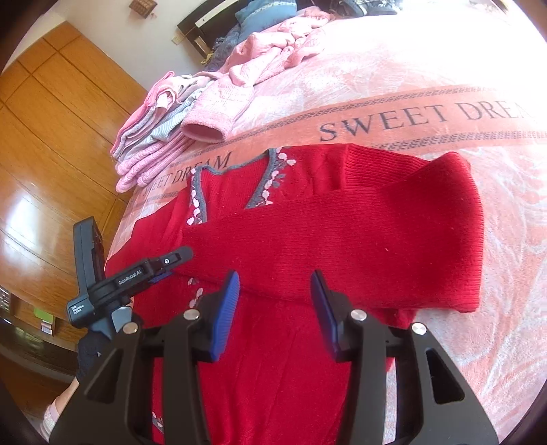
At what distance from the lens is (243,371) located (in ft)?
0.546

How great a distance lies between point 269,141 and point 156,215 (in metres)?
0.303

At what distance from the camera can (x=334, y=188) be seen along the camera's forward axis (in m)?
0.205

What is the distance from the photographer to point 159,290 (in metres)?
0.294

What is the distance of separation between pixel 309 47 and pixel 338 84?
0.823 ft

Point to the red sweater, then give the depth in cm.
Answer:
[325, 240], 18.5 cm

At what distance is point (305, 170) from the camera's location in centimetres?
24.1

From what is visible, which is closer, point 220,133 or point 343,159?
point 343,159

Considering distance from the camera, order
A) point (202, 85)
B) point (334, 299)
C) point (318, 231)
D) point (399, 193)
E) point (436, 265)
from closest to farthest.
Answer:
point (334, 299) < point (436, 265) < point (399, 193) < point (318, 231) < point (202, 85)

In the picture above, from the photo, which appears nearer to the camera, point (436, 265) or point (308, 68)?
point (436, 265)

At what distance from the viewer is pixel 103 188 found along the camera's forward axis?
1329 millimetres

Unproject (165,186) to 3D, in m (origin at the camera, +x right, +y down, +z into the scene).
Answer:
(-0.280, -0.098, 0.484)

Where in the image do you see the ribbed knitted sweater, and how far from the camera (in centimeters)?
[359,240], 16.6 centimeters

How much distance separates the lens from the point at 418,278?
0.399 ft

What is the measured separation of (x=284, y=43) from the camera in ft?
1.651

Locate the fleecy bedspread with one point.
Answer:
[427, 68]

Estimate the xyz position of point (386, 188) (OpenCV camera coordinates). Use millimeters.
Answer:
(100, -32, 167)

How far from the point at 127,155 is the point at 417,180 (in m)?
0.743

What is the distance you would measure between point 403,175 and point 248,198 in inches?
7.51

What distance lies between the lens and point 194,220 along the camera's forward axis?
1.082ft
